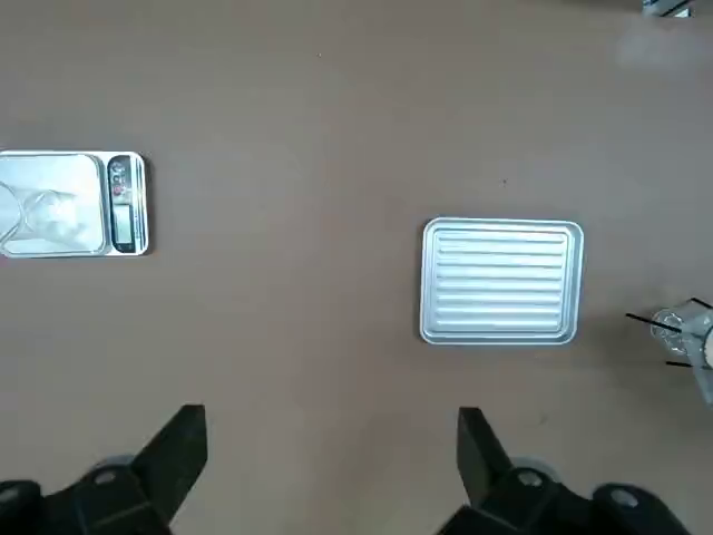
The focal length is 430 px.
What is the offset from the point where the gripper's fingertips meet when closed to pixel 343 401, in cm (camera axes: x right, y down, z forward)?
(-1.5, 15.4, 53.6)

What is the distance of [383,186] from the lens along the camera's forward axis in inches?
25.95

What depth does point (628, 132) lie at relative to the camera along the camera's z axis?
67.6 cm

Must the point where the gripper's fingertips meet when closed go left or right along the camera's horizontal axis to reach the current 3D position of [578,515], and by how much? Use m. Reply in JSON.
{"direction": "right", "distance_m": 0.055}

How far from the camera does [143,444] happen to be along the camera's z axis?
67.7 cm

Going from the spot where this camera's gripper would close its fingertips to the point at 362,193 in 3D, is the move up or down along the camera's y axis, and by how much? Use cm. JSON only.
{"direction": "up", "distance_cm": 17.3}

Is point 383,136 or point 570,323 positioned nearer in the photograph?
point 383,136

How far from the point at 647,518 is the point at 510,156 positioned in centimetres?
65.3

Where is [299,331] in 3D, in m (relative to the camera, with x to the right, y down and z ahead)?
(-0.092, 0.090, 0.674)

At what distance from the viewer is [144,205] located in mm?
623

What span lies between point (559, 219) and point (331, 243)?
36.4 cm

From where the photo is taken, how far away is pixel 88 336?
0.652 meters

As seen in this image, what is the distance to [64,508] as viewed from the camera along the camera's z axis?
9.4 cm

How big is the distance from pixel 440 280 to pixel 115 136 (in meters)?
0.528

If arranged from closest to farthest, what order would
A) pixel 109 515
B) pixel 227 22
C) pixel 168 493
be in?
pixel 109 515, pixel 168 493, pixel 227 22

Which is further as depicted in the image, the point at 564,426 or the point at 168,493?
the point at 564,426

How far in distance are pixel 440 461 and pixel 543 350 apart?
250 mm

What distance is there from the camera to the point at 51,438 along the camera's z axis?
0.665 m

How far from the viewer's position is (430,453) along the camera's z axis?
2.335 feet

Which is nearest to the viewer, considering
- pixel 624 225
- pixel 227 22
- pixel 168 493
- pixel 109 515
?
pixel 109 515

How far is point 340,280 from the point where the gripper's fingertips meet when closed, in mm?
516

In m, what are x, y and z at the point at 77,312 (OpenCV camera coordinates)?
(-0.424, 0.059, 0.647)

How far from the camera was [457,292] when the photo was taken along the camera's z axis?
2.236ft

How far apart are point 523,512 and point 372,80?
64.9cm

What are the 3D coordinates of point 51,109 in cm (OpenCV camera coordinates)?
(-43.9, -23.5, 61.3)

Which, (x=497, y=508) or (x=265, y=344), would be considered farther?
(x=265, y=344)

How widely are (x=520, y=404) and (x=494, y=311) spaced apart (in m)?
0.166
